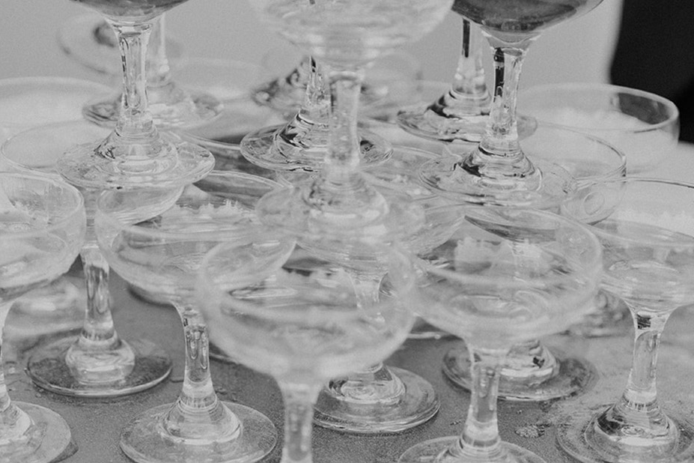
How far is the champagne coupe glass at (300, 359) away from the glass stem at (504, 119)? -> I get 20.4 cm.
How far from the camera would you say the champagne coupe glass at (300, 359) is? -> Roughly 91.4 cm.
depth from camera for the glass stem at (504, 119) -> Looks like 106.9 cm.
